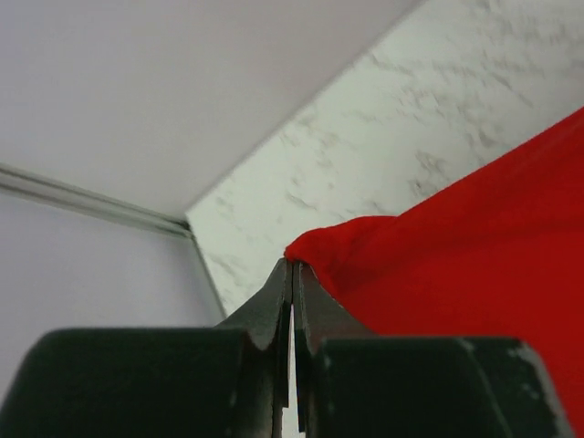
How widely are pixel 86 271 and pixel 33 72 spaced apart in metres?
0.275

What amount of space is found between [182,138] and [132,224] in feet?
0.648

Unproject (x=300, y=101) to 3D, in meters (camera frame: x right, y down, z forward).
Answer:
(0.006, -0.223, 0.672)

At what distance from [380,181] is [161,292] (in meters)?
0.425

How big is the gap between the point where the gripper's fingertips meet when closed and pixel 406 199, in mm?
432

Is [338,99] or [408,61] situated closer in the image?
[408,61]

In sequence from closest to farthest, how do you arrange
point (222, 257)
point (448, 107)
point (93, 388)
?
point (93, 388), point (448, 107), point (222, 257)

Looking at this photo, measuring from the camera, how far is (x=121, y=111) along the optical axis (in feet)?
1.704

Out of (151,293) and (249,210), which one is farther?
(249,210)

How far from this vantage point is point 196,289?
2.357 feet

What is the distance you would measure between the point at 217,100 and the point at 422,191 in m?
0.357

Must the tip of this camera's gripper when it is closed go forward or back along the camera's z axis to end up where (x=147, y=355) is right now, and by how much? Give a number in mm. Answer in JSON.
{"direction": "back", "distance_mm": 117}

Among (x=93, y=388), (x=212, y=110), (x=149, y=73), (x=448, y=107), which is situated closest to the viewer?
(x=93, y=388)

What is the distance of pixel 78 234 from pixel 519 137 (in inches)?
26.39

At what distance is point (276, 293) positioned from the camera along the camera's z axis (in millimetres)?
103

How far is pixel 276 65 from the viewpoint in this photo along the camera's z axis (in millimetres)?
581

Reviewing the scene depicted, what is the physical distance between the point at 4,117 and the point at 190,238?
399mm

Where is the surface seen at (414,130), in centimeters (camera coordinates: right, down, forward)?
(18.5, -14.1, 56.3)

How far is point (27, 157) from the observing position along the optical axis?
506mm

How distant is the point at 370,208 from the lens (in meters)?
0.569

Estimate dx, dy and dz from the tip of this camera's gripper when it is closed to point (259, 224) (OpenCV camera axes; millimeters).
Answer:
(-68, -10, 516)

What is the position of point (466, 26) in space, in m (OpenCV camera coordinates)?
(0.269, -0.307, 0.561)

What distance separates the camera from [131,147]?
57.6 centimetres

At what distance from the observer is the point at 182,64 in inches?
19.92

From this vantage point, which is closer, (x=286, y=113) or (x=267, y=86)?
(x=267, y=86)

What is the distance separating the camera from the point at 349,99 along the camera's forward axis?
0.634 meters

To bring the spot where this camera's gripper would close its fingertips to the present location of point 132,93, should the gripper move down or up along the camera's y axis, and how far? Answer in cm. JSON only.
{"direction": "up", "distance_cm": 19.9}
